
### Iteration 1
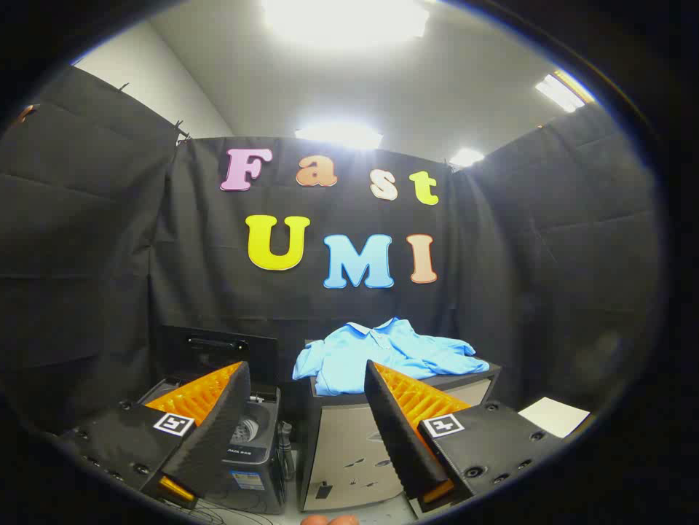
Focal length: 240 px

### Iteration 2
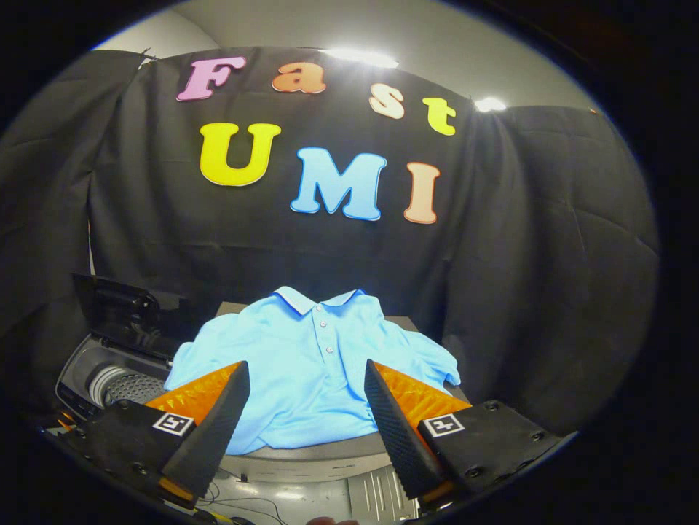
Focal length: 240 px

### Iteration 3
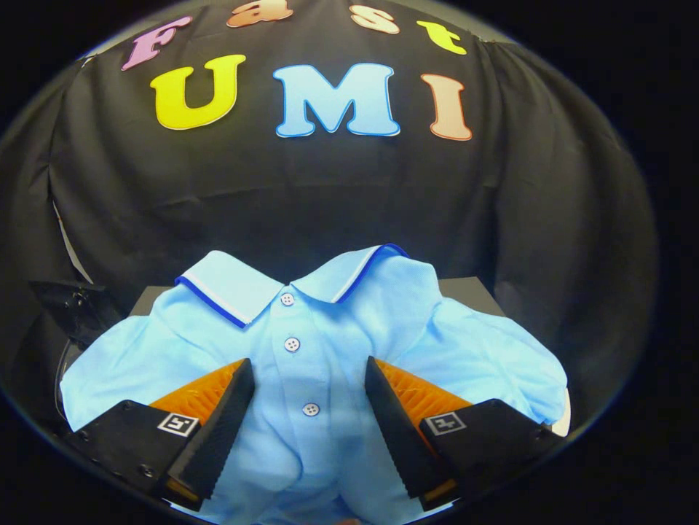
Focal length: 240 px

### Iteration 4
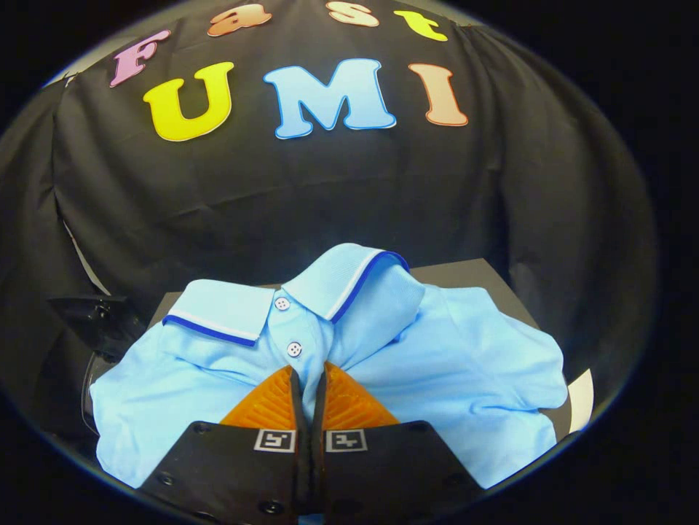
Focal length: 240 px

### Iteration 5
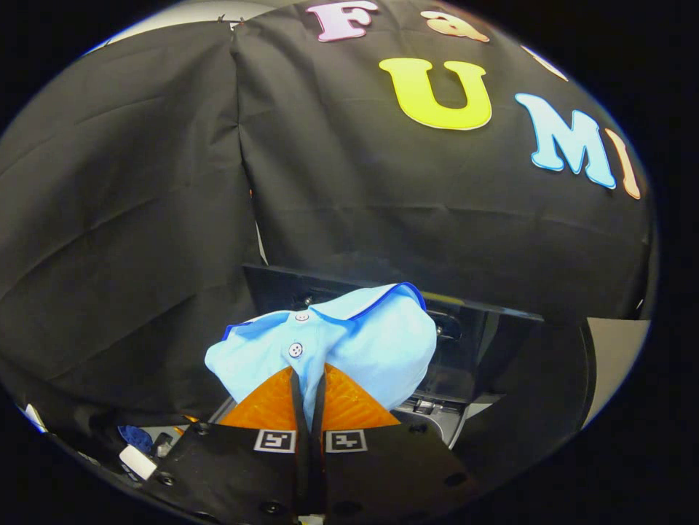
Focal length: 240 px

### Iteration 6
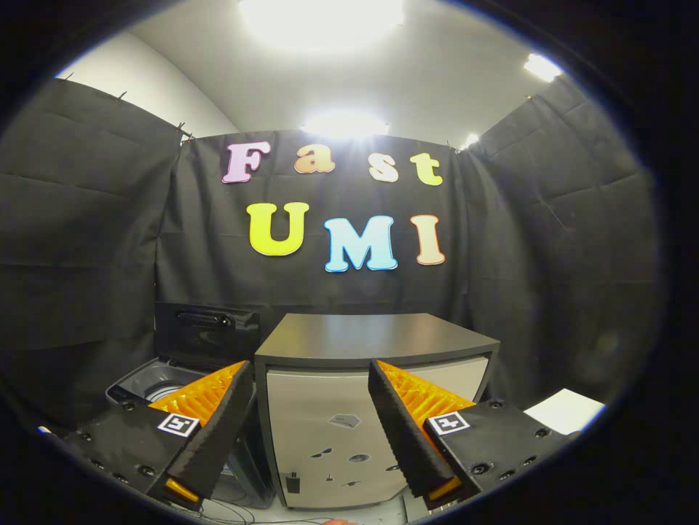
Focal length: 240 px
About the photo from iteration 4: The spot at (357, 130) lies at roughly 60.4 centimetres from the camera.
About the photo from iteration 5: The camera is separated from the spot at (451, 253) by 71.6 centimetres.
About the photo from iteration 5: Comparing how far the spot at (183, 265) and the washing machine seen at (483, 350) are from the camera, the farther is the spot at (183, 265).
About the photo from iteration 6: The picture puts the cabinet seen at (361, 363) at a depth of 30.1 centimetres.
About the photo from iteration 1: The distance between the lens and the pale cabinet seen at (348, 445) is 29.6 centimetres.
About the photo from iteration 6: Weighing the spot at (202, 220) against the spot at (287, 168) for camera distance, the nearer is the spot at (202, 220).
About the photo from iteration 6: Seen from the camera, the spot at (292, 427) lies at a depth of 28.3 centimetres.
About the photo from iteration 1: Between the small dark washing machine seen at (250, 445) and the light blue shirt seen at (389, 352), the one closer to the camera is the small dark washing machine.
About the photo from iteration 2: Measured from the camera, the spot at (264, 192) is 84.3 centimetres away.
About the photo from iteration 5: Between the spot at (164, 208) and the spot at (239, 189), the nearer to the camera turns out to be the spot at (164, 208).
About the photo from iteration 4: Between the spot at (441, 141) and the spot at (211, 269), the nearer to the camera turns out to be the spot at (441, 141).
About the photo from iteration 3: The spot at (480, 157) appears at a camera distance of 69.1 centimetres.
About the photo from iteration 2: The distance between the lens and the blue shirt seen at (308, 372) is 27.0 centimetres.
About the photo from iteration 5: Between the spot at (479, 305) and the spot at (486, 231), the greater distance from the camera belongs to the spot at (486, 231).
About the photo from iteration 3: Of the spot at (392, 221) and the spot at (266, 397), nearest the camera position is the spot at (266, 397).
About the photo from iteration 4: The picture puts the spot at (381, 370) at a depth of 12.9 centimetres.
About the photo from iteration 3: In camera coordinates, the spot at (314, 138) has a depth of 59.8 centimetres.
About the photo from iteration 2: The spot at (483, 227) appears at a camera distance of 96.9 centimetres.
